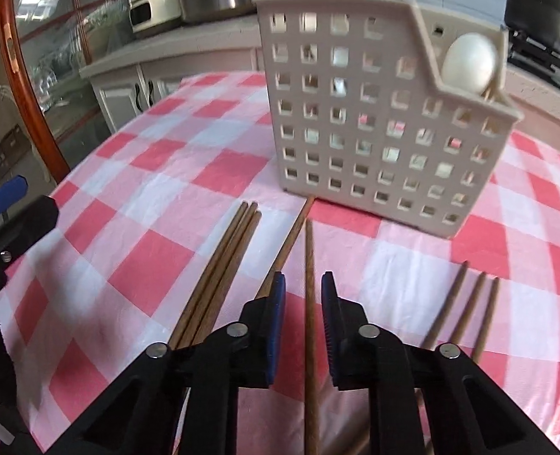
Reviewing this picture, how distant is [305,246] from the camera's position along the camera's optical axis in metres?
0.176

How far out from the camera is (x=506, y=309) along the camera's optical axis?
0.121 m

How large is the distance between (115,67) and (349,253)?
823 mm

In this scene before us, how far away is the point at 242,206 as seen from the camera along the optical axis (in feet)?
0.664

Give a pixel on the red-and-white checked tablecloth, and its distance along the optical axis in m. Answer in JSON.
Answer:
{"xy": [153, 174], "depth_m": 0.252}

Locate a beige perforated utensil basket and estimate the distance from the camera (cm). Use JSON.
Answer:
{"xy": [370, 123], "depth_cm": 13.1}

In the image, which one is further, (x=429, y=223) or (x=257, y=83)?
(x=257, y=83)

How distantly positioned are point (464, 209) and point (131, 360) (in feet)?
0.770

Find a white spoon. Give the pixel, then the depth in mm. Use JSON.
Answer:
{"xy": [470, 64], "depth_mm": 106}

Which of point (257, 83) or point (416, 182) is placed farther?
point (257, 83)

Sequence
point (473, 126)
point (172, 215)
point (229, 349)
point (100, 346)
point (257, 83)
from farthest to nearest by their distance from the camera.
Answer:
point (257, 83), point (172, 215), point (100, 346), point (473, 126), point (229, 349)

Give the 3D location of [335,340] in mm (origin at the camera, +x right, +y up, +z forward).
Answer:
(18, -37, 79)

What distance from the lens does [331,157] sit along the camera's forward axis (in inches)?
6.43

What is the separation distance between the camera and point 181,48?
0.434 m

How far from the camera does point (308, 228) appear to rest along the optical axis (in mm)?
185

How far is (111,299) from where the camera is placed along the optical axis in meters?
0.162

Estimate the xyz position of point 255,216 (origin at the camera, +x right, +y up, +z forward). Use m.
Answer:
(-0.019, 0.008, 0.195)

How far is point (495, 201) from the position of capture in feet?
0.599

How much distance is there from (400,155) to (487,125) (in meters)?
0.055

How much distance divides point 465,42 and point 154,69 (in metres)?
0.686
